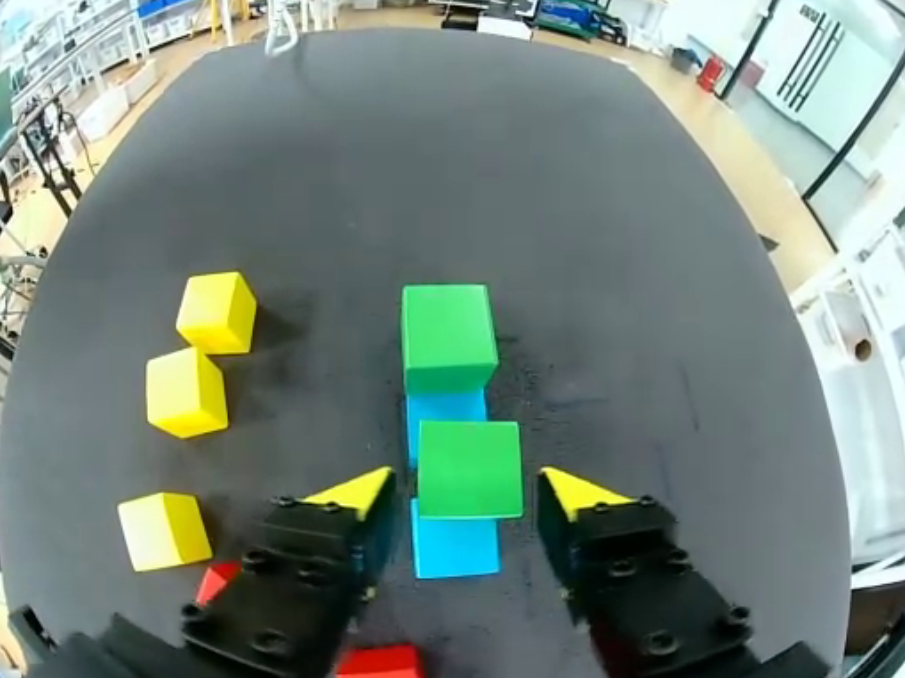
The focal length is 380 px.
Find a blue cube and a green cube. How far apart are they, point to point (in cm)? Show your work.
Blue cube: at (452, 547), depth ≈ 11.6 cm
Green cube: at (466, 458), depth ≈ 10.2 cm
Difference in the image plane ≈ 3.9 cm
Depth difference = 11.6 - 10.2 = 1.4 cm
Total distance = sqrt(difference in the image plane^2 + depth difference^2) = sqrt(3.9^2 + 1.4^2) = 4.1 cm
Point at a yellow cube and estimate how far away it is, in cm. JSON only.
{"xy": [217, 305], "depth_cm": 14.0}
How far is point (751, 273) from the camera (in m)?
0.263
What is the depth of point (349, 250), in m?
0.201
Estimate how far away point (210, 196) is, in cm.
20.4
